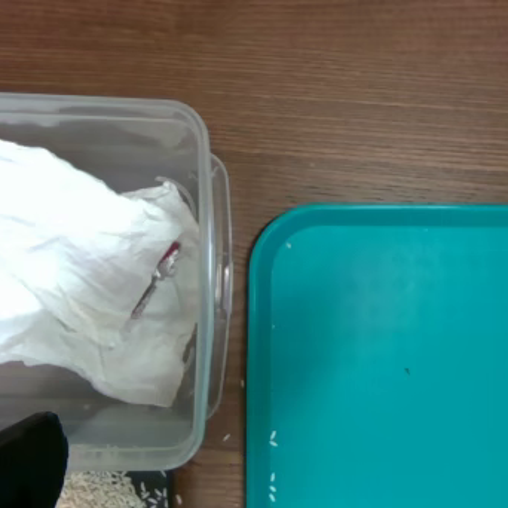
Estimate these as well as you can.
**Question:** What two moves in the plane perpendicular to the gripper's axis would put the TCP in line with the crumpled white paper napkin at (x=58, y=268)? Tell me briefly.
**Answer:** You'd move 145 mm to the left and 55 mm down.

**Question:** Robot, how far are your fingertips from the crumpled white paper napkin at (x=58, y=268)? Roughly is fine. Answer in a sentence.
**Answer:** The gap between the jaw tips and the crumpled white paper napkin is about 245 mm.

